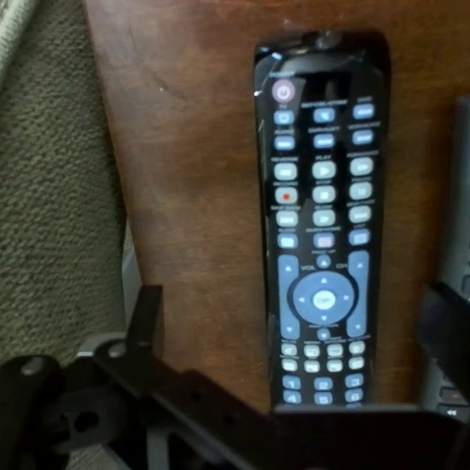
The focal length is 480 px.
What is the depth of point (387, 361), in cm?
24.6
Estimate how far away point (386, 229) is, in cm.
21.8
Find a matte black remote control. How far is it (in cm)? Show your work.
Pixel: (321, 72)
Edges: (262, 221), (381, 221)
Size in the image = 381 - 262 = 119 px
Real size: about 4.6 cm
Distance from the camera = focal length * real size / size in the image = 480 * 4.6 / 119 = 18.6 cm
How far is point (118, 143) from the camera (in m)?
0.211
